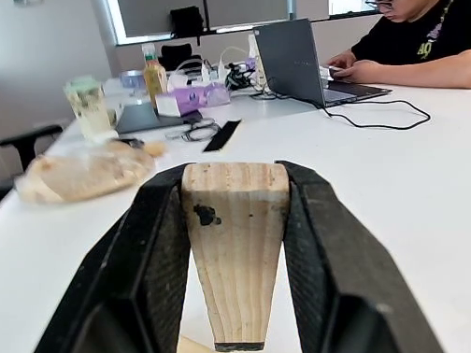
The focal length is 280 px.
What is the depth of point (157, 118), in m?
0.81
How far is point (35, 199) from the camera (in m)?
0.44
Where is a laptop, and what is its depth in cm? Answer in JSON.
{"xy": [296, 84], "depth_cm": 86.3}
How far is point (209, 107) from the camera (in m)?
0.93
